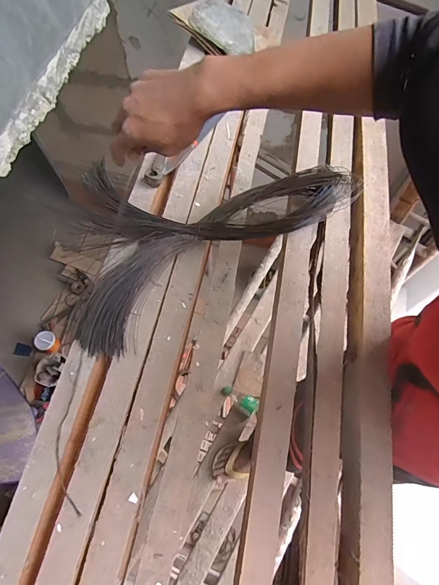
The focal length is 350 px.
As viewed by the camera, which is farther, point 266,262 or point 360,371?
point 266,262

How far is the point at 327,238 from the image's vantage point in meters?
0.504

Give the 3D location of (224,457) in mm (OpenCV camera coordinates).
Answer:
(15, 542, 1160)

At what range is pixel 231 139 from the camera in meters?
0.618

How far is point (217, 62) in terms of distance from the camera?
1.061 ft

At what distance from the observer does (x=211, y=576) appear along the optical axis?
3.654 feet

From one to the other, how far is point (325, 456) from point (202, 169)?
45.8 cm

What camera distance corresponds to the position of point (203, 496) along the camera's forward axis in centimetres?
115.5

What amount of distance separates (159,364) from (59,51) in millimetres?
612

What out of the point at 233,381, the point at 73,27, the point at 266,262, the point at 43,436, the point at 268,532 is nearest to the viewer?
the point at 268,532

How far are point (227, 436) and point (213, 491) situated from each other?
0.174 m

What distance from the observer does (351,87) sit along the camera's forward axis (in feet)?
1.030

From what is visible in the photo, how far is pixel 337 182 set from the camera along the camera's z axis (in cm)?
48.9

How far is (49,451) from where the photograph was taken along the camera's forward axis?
1.373ft

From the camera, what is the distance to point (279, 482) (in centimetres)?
40.4

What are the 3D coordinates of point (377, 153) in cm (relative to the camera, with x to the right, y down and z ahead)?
(25.5, -22.4, 57.1)

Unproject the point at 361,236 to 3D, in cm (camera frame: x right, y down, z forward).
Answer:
(20.6, -8.2, 51.4)

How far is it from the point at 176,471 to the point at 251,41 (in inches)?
29.56

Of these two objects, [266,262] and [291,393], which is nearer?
[291,393]

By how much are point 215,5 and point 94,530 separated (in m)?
0.904

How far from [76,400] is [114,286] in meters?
0.149

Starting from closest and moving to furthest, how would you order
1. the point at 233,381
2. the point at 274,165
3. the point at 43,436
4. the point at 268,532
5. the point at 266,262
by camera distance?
the point at 268,532 → the point at 43,436 → the point at 233,381 → the point at 266,262 → the point at 274,165

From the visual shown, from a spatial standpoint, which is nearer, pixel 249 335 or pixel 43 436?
pixel 43 436
